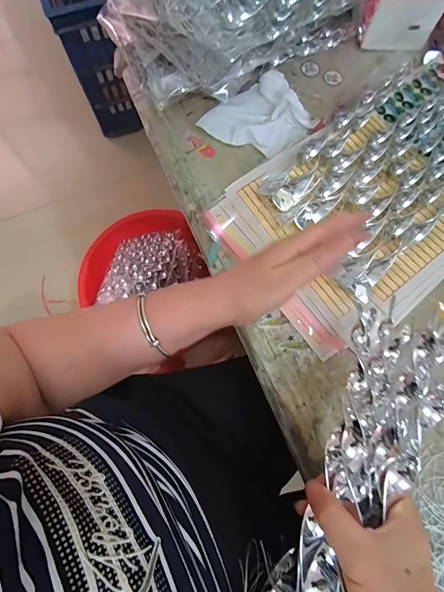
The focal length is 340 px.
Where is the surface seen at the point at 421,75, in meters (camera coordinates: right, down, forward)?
(0.272, -0.301, 0.459)

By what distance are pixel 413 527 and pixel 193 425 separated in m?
0.220

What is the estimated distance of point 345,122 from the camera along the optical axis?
0.426 meters

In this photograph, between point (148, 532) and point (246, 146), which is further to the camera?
point (246, 146)

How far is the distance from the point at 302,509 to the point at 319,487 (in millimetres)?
29

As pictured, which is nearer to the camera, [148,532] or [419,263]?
[148,532]

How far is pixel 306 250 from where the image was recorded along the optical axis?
0.267 metres

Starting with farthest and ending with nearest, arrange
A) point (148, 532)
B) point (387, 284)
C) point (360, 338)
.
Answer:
point (387, 284), point (360, 338), point (148, 532)

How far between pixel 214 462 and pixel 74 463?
0.196 m

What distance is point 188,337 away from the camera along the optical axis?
0.291 meters

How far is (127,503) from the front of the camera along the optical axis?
202 millimetres

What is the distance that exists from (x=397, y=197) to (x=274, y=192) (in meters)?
0.145

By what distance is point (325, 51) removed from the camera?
1.567ft

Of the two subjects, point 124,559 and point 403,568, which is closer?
point 124,559

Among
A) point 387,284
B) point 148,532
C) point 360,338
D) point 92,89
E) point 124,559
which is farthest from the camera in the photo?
point 92,89

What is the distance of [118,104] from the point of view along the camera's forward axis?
1151mm

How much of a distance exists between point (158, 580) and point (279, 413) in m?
0.194

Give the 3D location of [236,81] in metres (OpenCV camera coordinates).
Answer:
(0.018, -0.263, 0.413)

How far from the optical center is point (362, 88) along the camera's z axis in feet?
1.464

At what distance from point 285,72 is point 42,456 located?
0.527 meters

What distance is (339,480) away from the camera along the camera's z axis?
0.267m

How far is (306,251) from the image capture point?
0.267 metres

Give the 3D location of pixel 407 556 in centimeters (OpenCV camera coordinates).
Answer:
(12.1, 17.0, 22.0)
